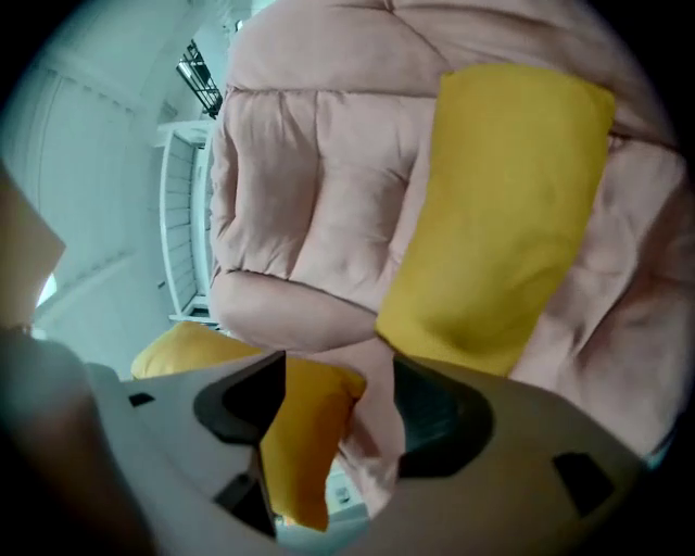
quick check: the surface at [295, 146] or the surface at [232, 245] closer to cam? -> the surface at [295, 146]
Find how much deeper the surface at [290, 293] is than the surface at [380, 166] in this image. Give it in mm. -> 98 mm
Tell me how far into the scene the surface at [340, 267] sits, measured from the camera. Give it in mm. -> 286 mm
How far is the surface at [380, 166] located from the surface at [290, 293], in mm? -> 268 mm
